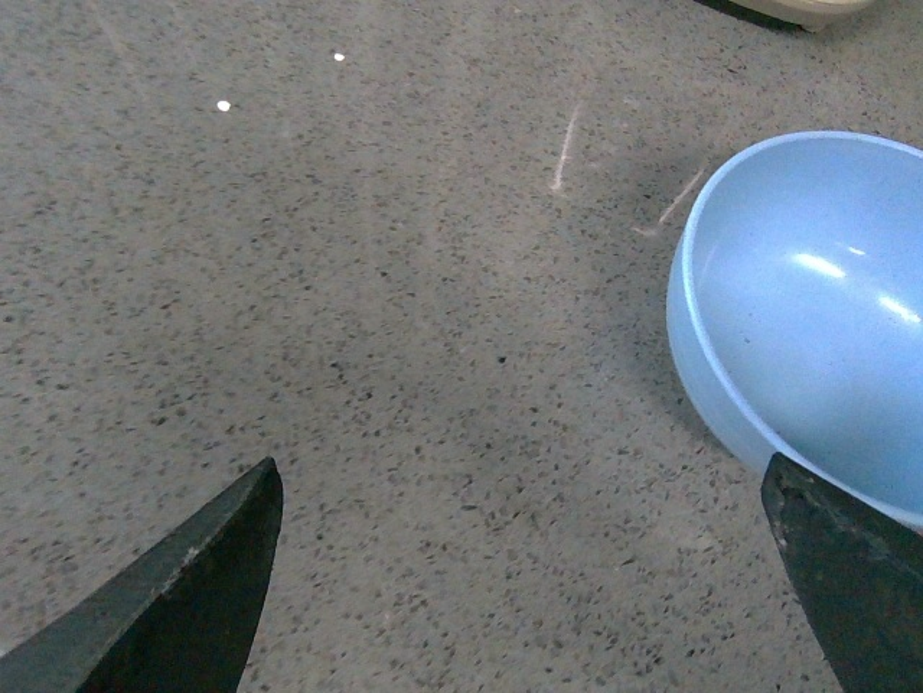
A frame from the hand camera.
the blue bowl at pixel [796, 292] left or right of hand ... right
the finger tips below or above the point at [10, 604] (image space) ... above
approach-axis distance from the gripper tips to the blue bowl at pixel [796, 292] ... 5.4in
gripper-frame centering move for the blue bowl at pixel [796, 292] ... 5.1in to the right, then 1.0in down
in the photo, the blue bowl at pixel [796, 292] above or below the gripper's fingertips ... above
